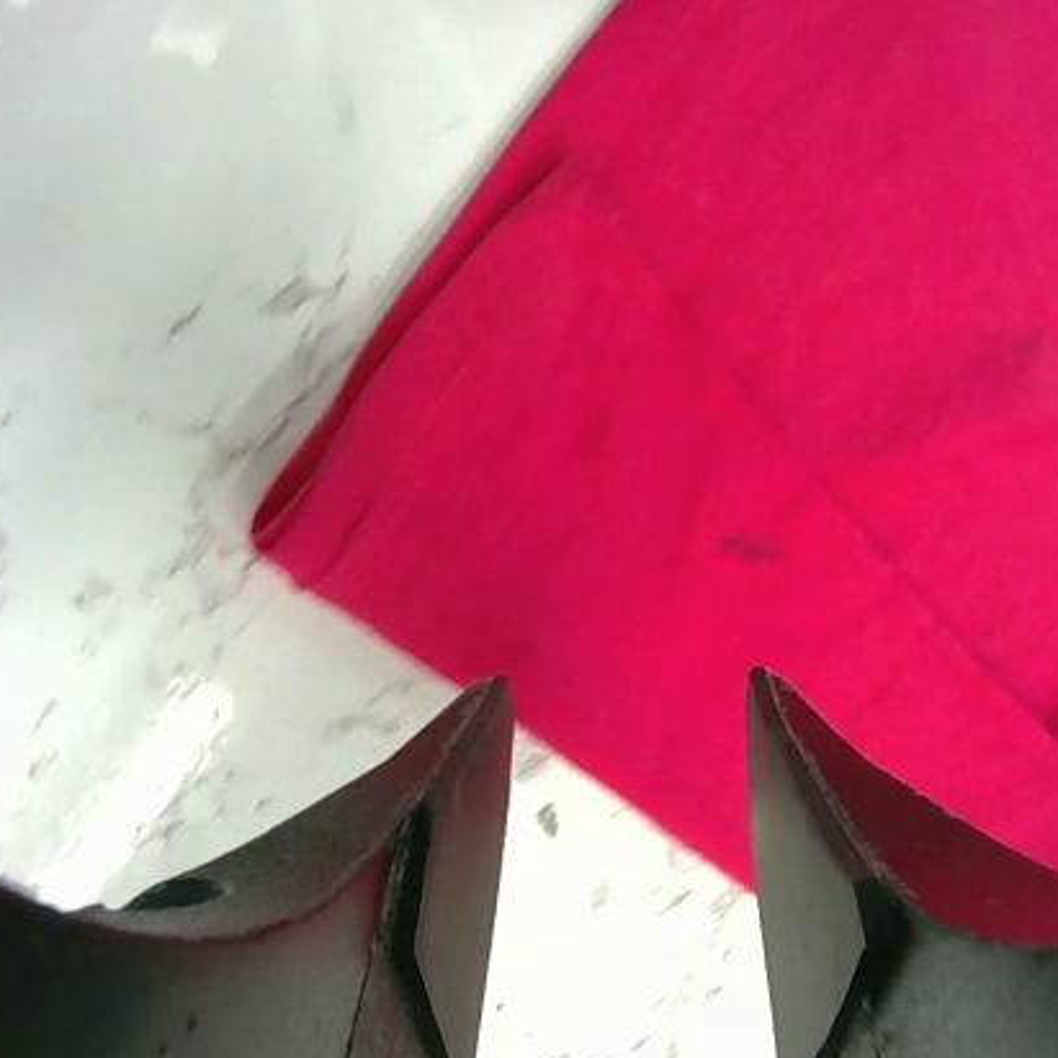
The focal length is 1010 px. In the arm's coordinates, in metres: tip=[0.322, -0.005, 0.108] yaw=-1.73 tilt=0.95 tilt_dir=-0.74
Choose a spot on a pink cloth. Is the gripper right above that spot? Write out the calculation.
Pink cloth: at (817, 361)
Going straight down, the gripper lands at: (378, 622)
Gap right in the picture ≈ 0.137 m
Gap up in the picture ≈ 0.061 m
Picture right, in the arm's axes = (cos(yaw), sin(yaw)) = (cos(-1.73), sin(-1.73)) = (-0.159, -0.987)
Picture up, in the arm's axes = (-sin(yaw), cos(yaw)) = (0.987, -0.159)
Move = gap right * picture right + gap up * picture up = 0.137 * (-0.159, -0.987) + 0.061 * (0.987, -0.159) = (0.038, -0.145) m
Target = tip + move = (0.322, -0.005) + (0.038, -0.145) = (0.360, -0.150) m
Distance to move = sqrt(0.038^2 + (-0.145)^2) = 0.150 m
Lined up (within 0.02 m)? 0.150 >= 0.02, so no
